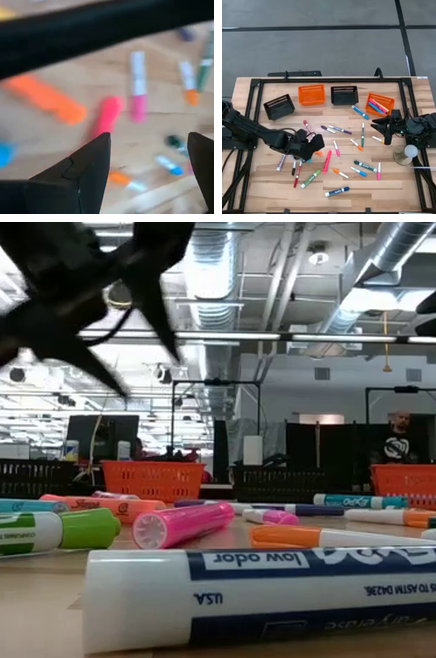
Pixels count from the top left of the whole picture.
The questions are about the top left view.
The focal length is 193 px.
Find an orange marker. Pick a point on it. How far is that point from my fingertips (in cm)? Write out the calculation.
Where the fingertips would meet: at (151, 142), depth ≈ 11.0 cm
Orange marker: at (47, 99), depth ≈ 15.5 cm
Ahead = object depth − fingertip depth = 15.5 − 11.0 = 4.5 cm
Right of the fingertips ≈ -8.0 cm
Down from the fingertips ≈ -2.7 cm
Total distance = √(ahead² + right² + down²) = √(4.5² + (-8.0)² + (-2.7)²) = 9.6 cm
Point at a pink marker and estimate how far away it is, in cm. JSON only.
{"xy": [137, 89], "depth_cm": 22.9}
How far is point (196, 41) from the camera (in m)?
0.298
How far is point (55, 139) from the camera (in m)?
0.185
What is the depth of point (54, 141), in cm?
18.5
